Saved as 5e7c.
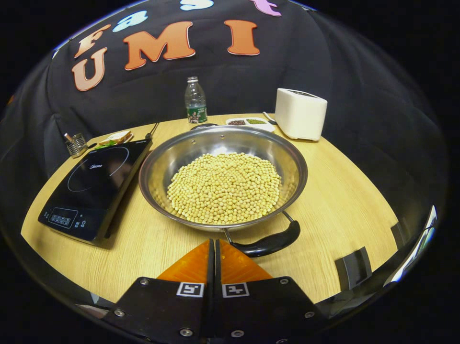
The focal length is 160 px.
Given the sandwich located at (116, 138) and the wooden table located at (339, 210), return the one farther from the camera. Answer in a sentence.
The sandwich is the farther one.

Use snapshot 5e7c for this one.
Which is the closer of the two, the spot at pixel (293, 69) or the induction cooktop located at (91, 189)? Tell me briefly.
Closer: the induction cooktop located at (91, 189)

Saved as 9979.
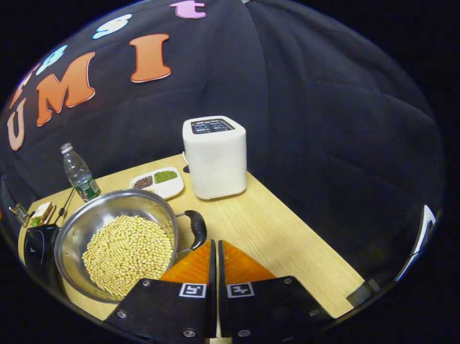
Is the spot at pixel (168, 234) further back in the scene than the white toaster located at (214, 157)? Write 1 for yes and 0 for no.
0

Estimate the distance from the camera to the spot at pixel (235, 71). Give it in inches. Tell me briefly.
Somewhere near 22.6 inches.

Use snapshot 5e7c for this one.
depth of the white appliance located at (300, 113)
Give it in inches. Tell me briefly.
Depth: 14.8 inches.

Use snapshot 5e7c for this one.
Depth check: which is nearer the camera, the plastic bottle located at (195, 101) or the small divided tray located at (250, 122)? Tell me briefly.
The plastic bottle, by the look of it.

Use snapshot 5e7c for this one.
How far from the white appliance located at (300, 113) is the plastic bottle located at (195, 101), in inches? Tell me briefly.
11.7 inches or so.

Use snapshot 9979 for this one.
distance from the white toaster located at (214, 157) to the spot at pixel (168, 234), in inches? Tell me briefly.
6.8 inches or so.

